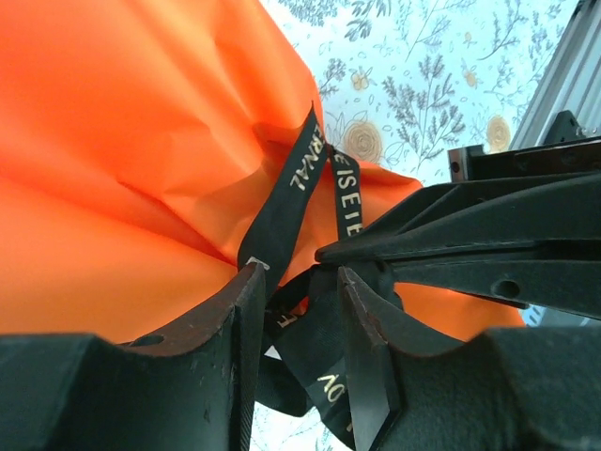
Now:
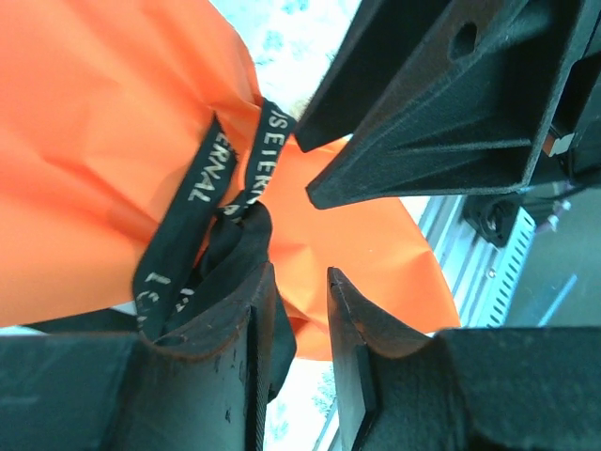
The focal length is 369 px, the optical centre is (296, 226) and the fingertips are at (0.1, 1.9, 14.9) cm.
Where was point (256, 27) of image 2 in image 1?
[320, 55]
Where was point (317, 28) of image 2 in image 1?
[378, 56]
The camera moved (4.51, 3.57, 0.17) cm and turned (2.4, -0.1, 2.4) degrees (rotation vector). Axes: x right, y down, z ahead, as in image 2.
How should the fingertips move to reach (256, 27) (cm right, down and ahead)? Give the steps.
Same point in image 1: (320, 55)
Lens distortion: small
Corrected for the turn = (320, 55) rotated by (-2.4, 0.1, -2.4) degrees = (313, 73)
Shift in x = 313 - 256 = 57 px
Pixels from centre = 313 - 296 = 17 px
Depth = (focal length * move right - pixels from centre * move ahead) / shift = (369 * 4.51 - 17 * 0.17) / 57 = (1664.19 - 2.89) / 57 = 1661.3 / 57 = 29.1 cm
Right of the camera = (x - centre x) * depth / focal length = (256 - 296) * 29.1 / 369 = -3.2 cm
Down from the camera = (y - centre y) * depth / focal length = (27 - 226) * 29.1 / 369 = -15.7 cm
Offset = (right, down, depth) - fingertips = (-3.2, -15.7, 29.1) - (0.1, 1.9, 14.9) = (-3.3, -17.6, 14.2) cm
Would closing now pinch that exact spot? no
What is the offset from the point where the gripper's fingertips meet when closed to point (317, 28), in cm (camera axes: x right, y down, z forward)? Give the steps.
Same point in image 1: (378, 56)
Lens distortion: small
Corrected for the turn = (378, 56) rotated by (-2.4, 0.1, -2.4) degrees = (370, 71)
Shift in x = 370 - 317 = 53 px
Pixels from centre = 370 - 296 = 74 px
Depth = (focal length * move right - pixels from centre * move ahead) / shift = (369 * 4.51 - 74 * 0.17) / 53 = (1664.19 - 12.58) / 53 = 1651.61 / 53 = 31.2 cm
Right of the camera = (x - centre x) * depth / focal length = (317 - 296) * 31.2 / 369 = 1.8 cm
Down from the camera = (y - centre y) * depth / focal length = (28 - 226) * 31.2 / 369 = -16.7 cm
Offset = (right, down, depth) - fingertips = (1.8, -16.7, 31.2) - (0.1, 1.9, 14.9) = (1.7, -18.6, 16.3) cm
Would closing now pinch that exact spot? no
